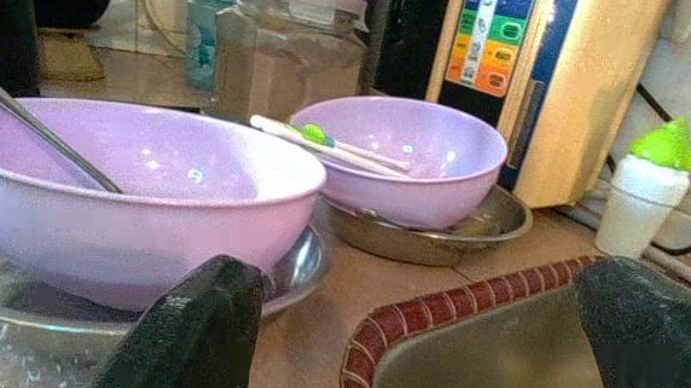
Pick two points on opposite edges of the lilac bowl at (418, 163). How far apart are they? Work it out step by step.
True span ≈ 14.0 cm
Edges: (291, 121), (491, 188)
Span in pixels = √((491 − 291)² + (188 − 121)²) = 211 px
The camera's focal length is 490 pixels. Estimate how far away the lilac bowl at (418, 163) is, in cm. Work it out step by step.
Depth = focal length × true span ÷ span in pixels = 490 × 14.0 ÷ 211 = 32.5 cm
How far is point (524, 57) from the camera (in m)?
0.376
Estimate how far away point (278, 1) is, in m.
0.398
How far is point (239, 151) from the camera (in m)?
0.261
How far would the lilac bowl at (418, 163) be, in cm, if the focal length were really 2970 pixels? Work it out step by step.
Depth = focal length × true span ÷ span in pixels = 2970 × 14.0 ÷ 211 = 197.1 cm
